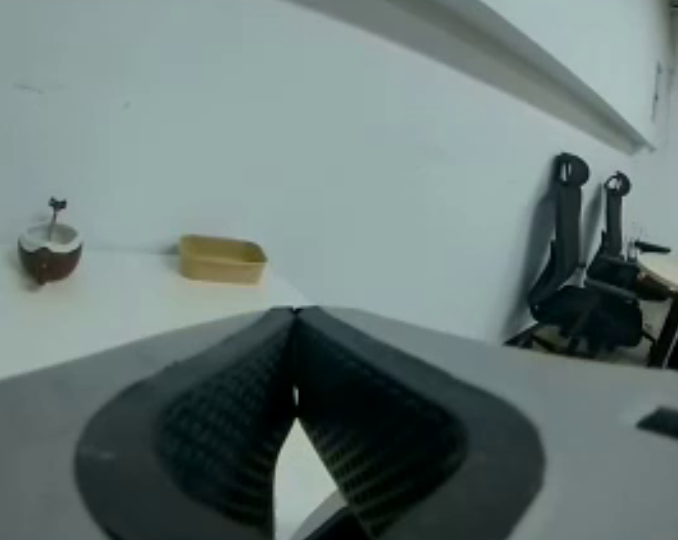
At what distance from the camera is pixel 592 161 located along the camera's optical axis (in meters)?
2.28

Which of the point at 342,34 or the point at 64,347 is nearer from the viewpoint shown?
the point at 64,347

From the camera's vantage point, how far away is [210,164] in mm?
724

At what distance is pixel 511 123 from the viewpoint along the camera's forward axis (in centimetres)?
140.9

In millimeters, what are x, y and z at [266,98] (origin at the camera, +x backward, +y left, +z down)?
(-730, 148, -349)

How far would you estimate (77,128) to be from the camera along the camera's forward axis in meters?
0.54

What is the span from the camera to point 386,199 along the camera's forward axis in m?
1.10

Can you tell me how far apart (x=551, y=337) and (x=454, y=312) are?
1.08 m

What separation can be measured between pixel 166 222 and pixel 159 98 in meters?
0.25

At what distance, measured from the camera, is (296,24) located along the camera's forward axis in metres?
0.69

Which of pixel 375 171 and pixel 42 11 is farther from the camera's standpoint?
pixel 375 171

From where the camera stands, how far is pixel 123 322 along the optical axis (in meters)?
0.53

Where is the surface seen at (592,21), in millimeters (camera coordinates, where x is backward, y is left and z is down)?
(-1367, -1216, -1009)

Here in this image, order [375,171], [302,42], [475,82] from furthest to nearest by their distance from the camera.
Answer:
1. [475,82]
2. [375,171]
3. [302,42]

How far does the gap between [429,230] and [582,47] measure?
1.08 m

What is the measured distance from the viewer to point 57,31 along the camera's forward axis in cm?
43.8

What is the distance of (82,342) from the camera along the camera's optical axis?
45.9 centimetres

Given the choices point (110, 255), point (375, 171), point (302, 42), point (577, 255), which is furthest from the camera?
point (577, 255)

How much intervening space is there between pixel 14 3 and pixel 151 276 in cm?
52.7

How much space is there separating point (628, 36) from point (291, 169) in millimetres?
2419

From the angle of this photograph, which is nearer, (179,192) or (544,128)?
(179,192)

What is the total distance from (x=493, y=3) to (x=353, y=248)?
791 millimetres

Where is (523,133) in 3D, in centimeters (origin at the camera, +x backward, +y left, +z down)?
(-150.8, -79.8, -52.4)
